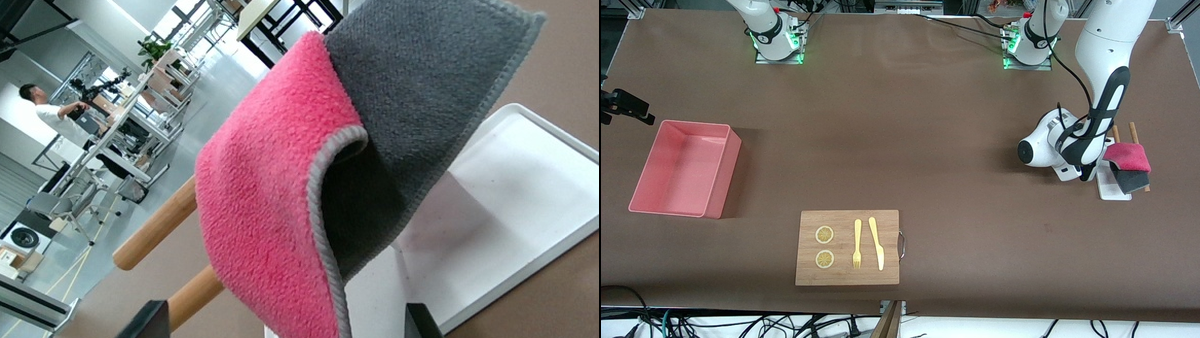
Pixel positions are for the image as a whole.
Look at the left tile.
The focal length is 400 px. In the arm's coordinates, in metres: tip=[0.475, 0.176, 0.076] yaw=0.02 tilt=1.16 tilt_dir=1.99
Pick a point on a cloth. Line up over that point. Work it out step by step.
Cloth: at (289, 176)
Where the gripper would land: (288, 309)
Error right in the picture ≈ 0.041 m
Error up in the picture ≈ 0.016 m
Picture right, in the arm's axes = (cos(yaw), sin(yaw)) = (cos(0.02), sin(0.02)) = (1.000, 0.020)
Picture up, in the arm's axes = (-sin(yaw), cos(yaw)) = (-0.020, 1.000)
Move = error right × picture right + error up × picture up = 0.041 × (1.000, 0.020) + 0.016 × (-0.020, 1.000) = (0.041, 0.017) m
Target = tip + move = (0.475, 0.176) + (0.041, 0.017) = (0.516, 0.193) m
Length of the move = √(0.041² + 0.017²) = 0.044 m
Already lined up (within 0.02 m)? 0.044 ≥ 0.02, so no
